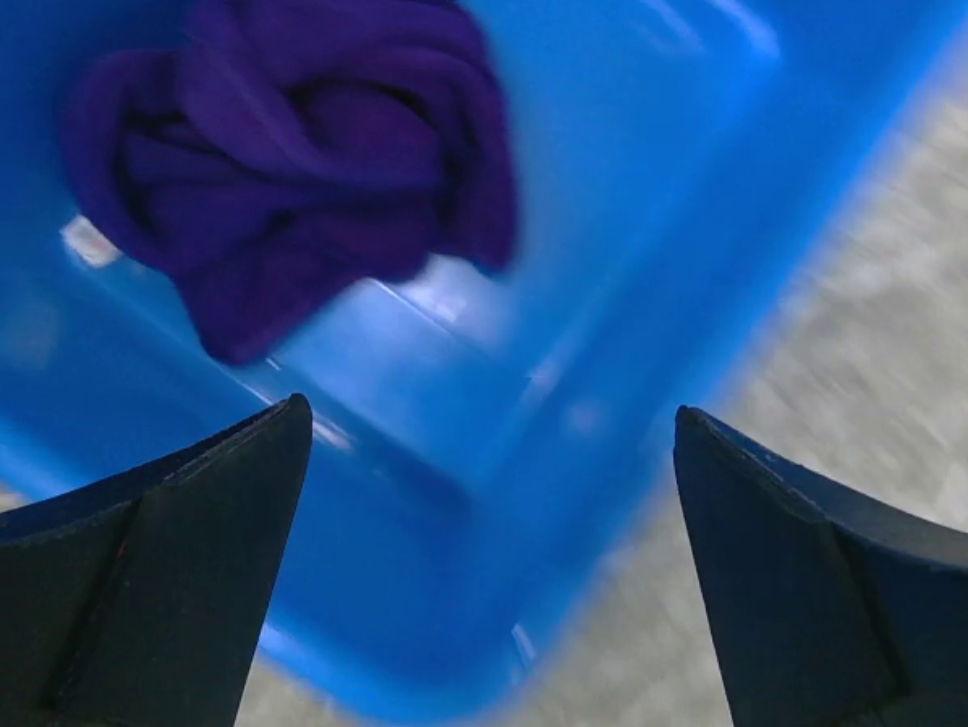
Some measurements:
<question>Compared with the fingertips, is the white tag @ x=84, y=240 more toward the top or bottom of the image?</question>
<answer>Top.</answer>
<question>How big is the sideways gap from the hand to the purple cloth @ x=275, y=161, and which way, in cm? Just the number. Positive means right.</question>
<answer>-9.0</answer>
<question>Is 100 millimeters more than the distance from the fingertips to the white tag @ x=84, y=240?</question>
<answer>No.</answer>
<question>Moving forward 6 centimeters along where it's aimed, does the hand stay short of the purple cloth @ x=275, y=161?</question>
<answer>Yes.</answer>
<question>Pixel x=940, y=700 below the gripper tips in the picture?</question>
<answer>Yes.</answer>
